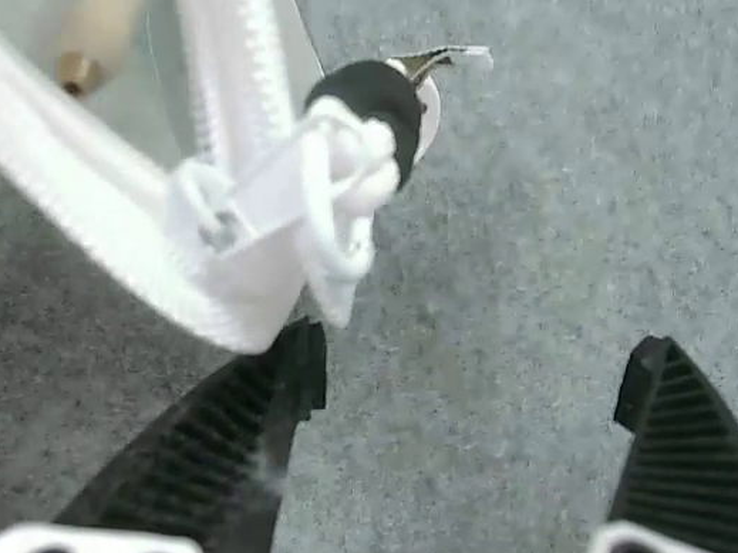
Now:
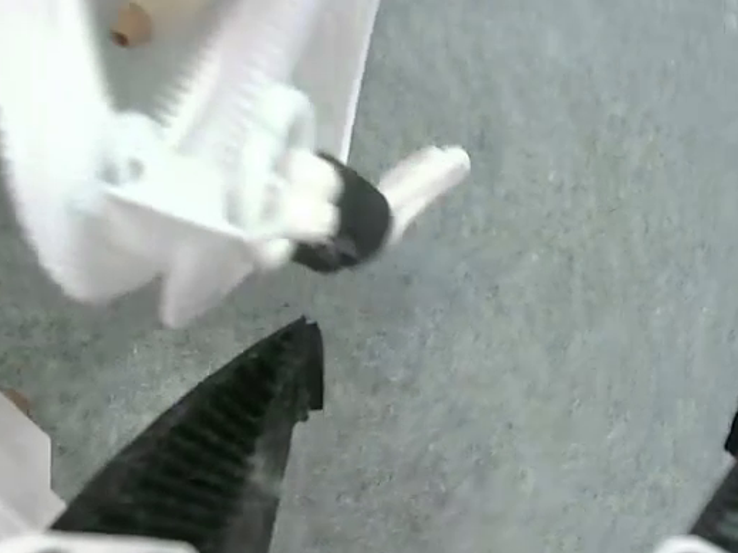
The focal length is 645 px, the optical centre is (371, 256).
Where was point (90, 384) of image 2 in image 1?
hidden
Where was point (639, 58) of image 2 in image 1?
[653, 51]
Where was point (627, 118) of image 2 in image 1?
[663, 113]
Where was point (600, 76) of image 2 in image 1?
[616, 83]
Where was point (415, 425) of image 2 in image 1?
[541, 497]
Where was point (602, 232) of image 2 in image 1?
[678, 236]
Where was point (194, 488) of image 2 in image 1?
on the gripper
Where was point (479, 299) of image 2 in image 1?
[565, 347]
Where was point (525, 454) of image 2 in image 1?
hidden
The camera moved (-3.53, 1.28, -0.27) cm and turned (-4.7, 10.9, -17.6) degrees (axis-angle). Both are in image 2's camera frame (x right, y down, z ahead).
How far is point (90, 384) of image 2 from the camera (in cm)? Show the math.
Same point in image 1: hidden, so can't triangulate
Depth ≈ 25.2 cm
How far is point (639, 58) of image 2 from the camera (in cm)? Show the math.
Same point in image 1: (653, 51)
Lens distortion: small
Corrected for the turn = (653, 51) rotated by (4.7, -10.9, 17.6) degrees = (576, 82)
Parallax in x = 576 − 639 = -63 px
Pixels from centre = 576 − 371 = 205 px
Depth = (focal length × move right − pixels from centre × move ahead) / parallax = (645 × (-3.53) − 205 × (-0.27)) / (-63) = (-2276.85 − (-55.35)) / (-63) = -2221.5 / (-63) = 35.3 cm
